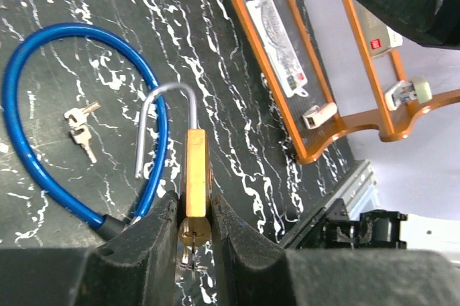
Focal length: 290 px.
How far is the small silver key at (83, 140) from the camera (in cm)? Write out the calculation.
Real size ≈ 4.1 cm
Edges: (77, 126), (93, 162)
Size in the image = √((93 − 77)² + (162 − 126)²) = 39 px
Distance from the camera = focal length × real size / size in the image = 290 × 4.1 / 39 = 30.5 cm
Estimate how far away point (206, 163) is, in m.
0.137
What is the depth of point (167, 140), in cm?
37.2
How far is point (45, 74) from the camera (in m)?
0.288
